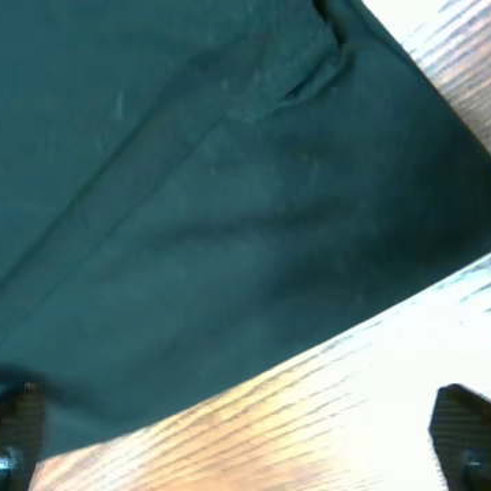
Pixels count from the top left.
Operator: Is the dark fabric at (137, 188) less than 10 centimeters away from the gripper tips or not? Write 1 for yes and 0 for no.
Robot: 0
